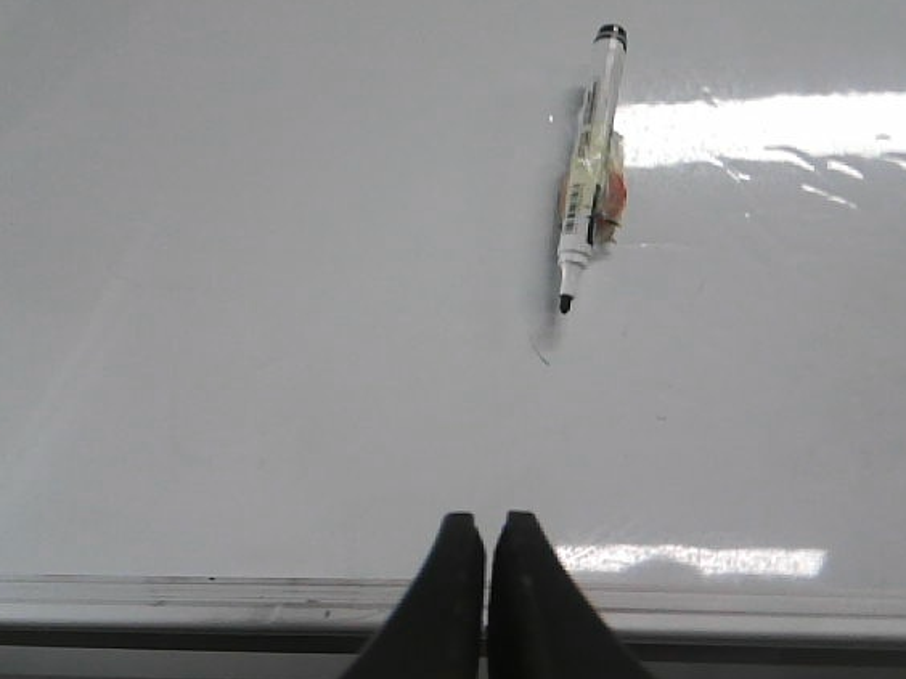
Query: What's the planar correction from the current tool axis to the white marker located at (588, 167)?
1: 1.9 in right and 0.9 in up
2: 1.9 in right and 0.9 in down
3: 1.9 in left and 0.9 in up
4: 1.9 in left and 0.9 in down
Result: 1: 1.9 in right and 0.9 in up
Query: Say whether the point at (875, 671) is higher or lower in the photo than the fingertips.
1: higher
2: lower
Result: 2: lower
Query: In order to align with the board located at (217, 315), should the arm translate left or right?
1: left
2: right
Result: 1: left
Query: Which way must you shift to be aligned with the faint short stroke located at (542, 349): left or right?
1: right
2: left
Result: 1: right
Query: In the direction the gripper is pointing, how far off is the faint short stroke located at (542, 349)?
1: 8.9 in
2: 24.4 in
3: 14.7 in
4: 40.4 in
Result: 1: 8.9 in
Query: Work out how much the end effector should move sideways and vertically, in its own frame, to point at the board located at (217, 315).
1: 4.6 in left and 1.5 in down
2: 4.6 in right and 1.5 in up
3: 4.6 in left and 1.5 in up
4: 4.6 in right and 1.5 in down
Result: 1: 4.6 in left and 1.5 in down
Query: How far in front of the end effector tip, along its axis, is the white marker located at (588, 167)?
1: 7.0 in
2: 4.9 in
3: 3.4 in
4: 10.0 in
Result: 4: 10.0 in
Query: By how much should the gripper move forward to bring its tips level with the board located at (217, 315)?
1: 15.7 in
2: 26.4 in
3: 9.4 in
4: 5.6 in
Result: 3: 9.4 in
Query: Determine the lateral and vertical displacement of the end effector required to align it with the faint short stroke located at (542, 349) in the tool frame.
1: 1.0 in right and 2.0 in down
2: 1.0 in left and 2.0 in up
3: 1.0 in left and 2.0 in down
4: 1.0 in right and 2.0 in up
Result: 1: 1.0 in right and 2.0 in down
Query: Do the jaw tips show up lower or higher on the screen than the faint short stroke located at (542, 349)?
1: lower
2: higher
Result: 1: lower
